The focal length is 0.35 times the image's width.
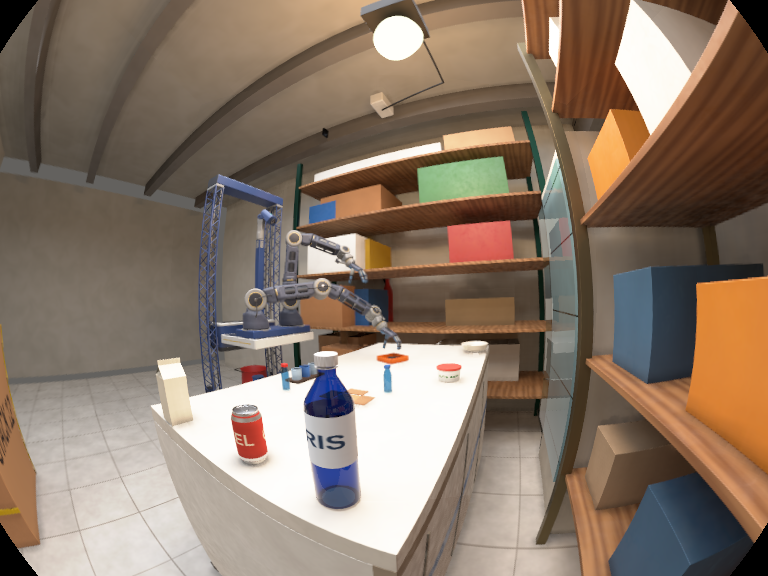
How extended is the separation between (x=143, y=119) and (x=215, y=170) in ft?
4.987

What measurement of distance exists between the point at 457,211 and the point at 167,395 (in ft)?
7.484

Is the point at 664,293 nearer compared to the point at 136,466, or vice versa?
the point at 664,293

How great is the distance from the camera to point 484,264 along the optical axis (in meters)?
1.906

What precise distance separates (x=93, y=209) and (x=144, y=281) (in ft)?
5.752

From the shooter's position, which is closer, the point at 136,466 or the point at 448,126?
the point at 136,466

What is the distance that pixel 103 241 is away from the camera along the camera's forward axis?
287.9 centimetres

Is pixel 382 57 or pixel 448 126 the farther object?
pixel 448 126

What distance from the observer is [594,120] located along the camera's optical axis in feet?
5.229

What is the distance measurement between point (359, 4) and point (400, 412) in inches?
89.24

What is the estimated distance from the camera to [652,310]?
422 millimetres

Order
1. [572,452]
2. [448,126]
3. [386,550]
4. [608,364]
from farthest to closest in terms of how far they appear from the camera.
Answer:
[448,126] > [572,452] > [608,364] > [386,550]

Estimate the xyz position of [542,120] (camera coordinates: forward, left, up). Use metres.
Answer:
(2.242, -1.754, 1.854)

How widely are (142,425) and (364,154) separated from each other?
4077 millimetres

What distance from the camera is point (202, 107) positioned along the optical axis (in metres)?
1.839

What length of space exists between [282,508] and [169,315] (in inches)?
222.29

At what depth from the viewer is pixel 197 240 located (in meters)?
4.843

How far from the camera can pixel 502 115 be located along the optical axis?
2.295 metres

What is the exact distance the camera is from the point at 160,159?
2.481 metres

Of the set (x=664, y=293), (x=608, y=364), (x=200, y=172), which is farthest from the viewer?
(x=200, y=172)

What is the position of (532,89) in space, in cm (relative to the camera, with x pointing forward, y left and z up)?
(171.4, -133.1, 178.0)

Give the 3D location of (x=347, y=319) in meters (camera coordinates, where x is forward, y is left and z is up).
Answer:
(2.453, 0.334, -0.288)

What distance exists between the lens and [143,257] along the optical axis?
145.03 inches
